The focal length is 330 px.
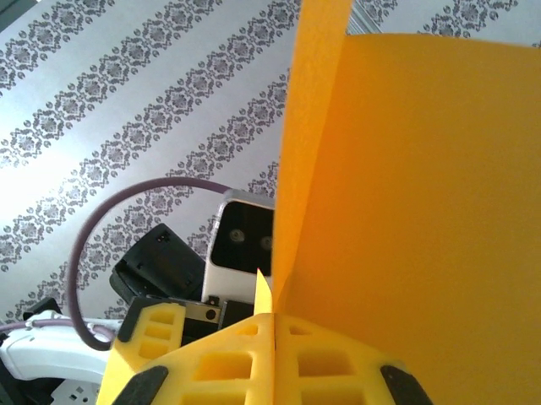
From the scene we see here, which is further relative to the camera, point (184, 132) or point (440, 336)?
point (184, 132)

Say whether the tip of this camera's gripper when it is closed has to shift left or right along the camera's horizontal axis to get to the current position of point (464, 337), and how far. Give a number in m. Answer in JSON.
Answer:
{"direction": "right", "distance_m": 0.083}

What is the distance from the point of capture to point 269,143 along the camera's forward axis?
673mm

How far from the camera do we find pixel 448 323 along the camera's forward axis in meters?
0.143

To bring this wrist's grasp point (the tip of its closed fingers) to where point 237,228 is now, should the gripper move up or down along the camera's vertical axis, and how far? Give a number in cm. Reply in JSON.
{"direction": "up", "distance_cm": 2.3}

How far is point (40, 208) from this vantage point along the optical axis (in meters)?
0.679

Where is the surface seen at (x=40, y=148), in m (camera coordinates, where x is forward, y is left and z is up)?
(0.679, 0.474, 0.118)

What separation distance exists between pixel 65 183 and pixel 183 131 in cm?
26.8

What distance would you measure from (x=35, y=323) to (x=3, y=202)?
44.3 cm

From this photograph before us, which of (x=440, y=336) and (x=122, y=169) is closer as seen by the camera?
(x=440, y=336)

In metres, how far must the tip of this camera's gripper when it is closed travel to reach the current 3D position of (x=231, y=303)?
0.103

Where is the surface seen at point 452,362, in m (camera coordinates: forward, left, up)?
(0.140, -0.077, -0.067)

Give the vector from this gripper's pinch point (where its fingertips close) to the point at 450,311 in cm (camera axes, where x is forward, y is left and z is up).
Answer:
(5.1, -7.8, -1.1)

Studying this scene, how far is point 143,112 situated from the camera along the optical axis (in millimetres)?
681

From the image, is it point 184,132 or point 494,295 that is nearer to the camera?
point 494,295

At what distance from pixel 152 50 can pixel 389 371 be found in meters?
0.763

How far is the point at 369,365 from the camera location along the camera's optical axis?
63 millimetres

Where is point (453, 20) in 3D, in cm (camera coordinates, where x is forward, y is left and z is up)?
(59.1, -32.9, 33.4)

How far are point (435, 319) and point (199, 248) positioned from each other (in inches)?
22.34

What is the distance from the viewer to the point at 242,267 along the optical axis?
0.195m

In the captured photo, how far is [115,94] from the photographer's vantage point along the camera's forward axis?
682 mm

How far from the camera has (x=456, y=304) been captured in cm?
14.6

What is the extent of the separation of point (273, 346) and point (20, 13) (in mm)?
910

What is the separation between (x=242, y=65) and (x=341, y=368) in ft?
2.270

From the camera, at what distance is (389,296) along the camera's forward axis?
14.4 centimetres
